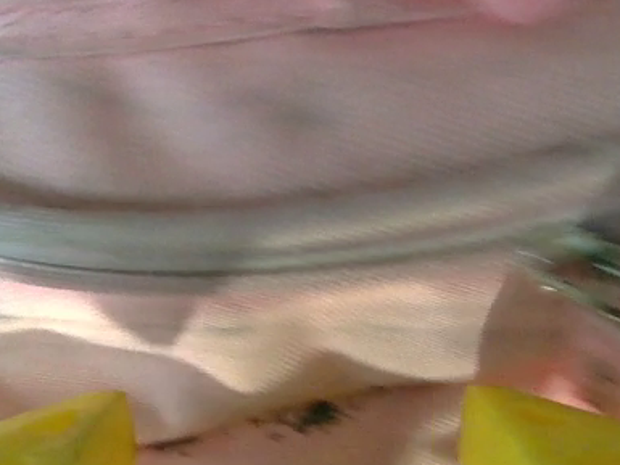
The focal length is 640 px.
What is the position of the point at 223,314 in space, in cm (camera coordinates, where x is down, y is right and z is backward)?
(1.3, -1.4, -10.1)

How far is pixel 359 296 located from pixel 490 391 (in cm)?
2.4

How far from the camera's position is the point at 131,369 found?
0.105 m

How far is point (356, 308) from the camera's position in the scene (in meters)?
0.103

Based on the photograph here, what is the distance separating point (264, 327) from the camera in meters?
0.102

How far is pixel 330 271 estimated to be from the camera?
0.100 metres

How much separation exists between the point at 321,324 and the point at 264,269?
0.043 ft

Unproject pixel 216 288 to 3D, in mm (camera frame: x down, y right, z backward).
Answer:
(9, -15, -99)

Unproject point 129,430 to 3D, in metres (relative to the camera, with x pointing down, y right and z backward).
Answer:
(0.029, -0.026, -0.093)

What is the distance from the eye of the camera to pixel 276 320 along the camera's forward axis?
0.102 m

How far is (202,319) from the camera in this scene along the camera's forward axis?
0.101 m

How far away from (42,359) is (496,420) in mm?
71

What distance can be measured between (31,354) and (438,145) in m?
0.075

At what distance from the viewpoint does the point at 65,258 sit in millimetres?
97

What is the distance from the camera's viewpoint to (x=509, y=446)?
77mm

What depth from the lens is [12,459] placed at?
0.235ft
